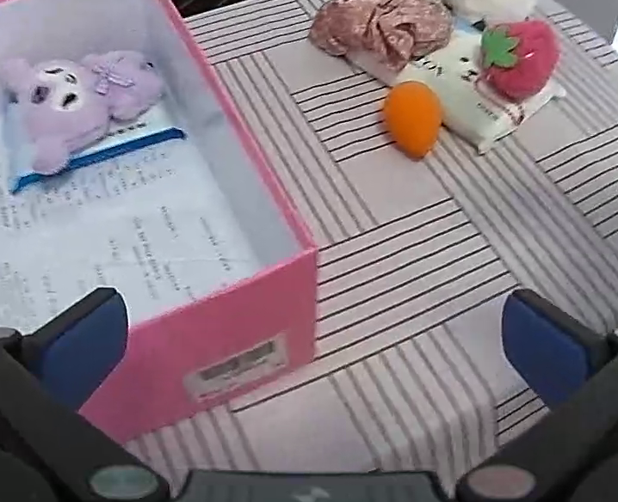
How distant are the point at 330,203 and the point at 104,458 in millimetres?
349

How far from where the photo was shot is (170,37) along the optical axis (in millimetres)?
378

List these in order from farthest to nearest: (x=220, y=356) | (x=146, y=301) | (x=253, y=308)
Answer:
(x=146, y=301) → (x=220, y=356) → (x=253, y=308)

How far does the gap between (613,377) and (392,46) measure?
38.3 cm

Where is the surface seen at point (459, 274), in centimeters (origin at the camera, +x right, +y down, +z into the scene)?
(8.9, 1.5, 37.7)

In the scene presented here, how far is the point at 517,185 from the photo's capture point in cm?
41.5

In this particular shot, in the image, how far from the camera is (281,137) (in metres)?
0.443

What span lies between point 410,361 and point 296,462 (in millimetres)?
83

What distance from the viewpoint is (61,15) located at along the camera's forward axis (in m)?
0.409

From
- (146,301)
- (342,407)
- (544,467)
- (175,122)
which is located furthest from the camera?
(175,122)

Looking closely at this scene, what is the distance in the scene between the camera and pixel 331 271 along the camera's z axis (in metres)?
0.381

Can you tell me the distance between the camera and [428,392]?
1.100ft

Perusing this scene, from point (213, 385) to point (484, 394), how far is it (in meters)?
0.142

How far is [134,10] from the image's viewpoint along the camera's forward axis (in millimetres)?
433

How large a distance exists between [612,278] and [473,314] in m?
0.095

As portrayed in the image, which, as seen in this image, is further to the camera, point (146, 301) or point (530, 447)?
point (146, 301)

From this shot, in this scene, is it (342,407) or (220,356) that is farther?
(342,407)

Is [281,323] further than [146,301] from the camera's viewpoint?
No

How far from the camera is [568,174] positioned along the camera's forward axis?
0.418m

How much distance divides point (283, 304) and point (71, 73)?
244 mm

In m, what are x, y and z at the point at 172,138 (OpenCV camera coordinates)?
(-0.095, -0.077, 0.436)

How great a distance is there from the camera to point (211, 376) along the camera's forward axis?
0.966 ft

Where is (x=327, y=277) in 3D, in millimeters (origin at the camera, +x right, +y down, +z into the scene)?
(11, 15, 379)
